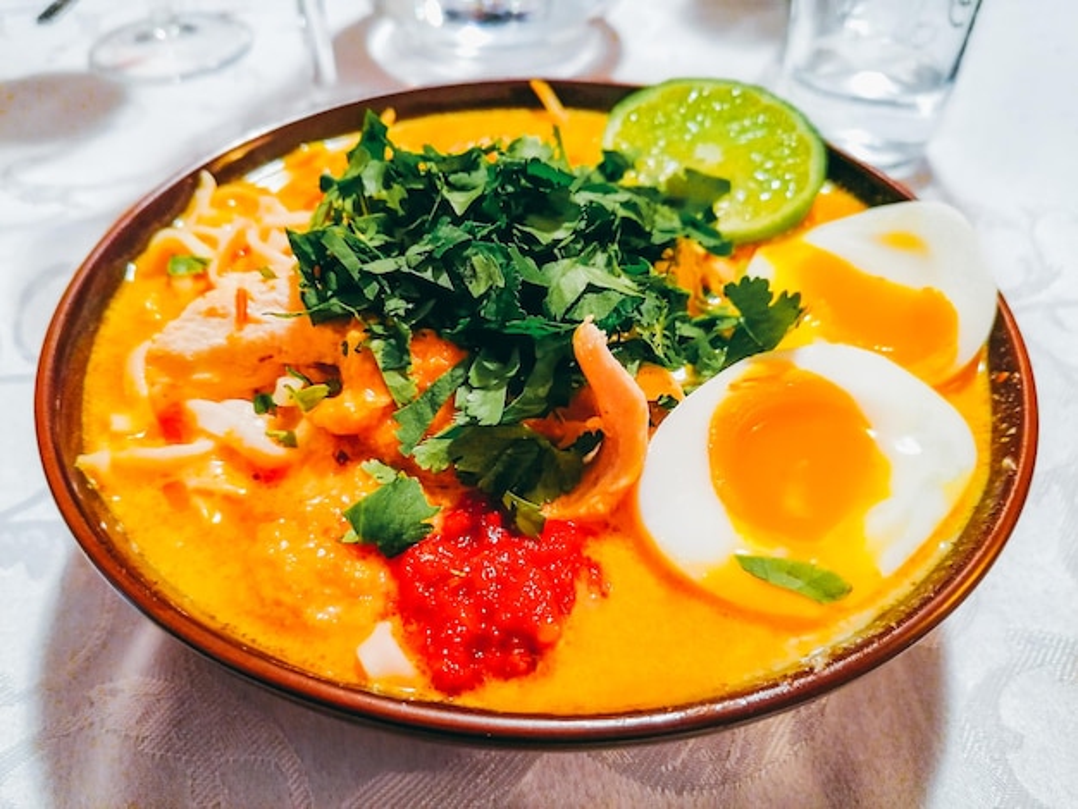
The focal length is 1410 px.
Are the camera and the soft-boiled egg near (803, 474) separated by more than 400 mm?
no
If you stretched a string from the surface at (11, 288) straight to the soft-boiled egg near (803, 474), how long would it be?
It's about 194 mm.
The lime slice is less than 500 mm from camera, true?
yes
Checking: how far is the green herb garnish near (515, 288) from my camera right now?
Its depth is about 255 mm.
